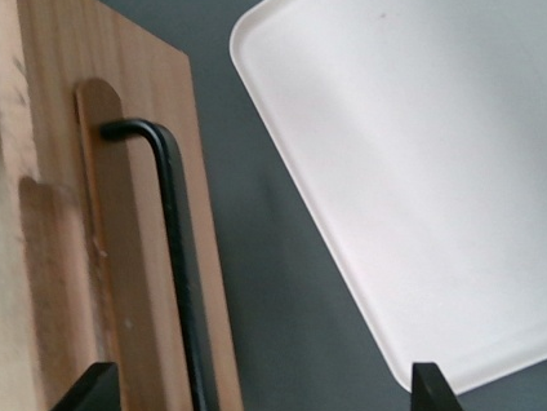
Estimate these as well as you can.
(1) Locate a beige tray and estimate the distance from the camera (centimetres).
Solution: x=466, y=149, 41 centimeters
(2) From the camera, how far is point x=311, y=102? No need to be exact.
Solution: 45 centimeters
(3) Work out how far point x=530, y=250 is from the camera's viewpoint. No need to be exact.
Solution: 40 centimeters
